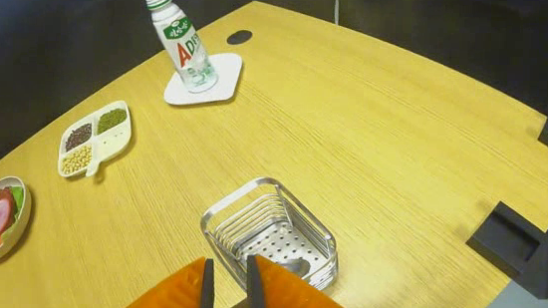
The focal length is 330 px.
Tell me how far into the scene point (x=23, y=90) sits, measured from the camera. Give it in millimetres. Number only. 543
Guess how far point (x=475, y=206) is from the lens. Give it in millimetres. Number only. 283
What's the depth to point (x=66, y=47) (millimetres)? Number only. 555
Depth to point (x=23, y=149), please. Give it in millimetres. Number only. 584
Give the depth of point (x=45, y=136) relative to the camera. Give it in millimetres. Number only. 594
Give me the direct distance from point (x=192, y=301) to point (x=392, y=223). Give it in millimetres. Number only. 242
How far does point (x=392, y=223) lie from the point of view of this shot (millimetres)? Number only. 298
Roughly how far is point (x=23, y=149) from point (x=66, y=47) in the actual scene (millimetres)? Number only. 286
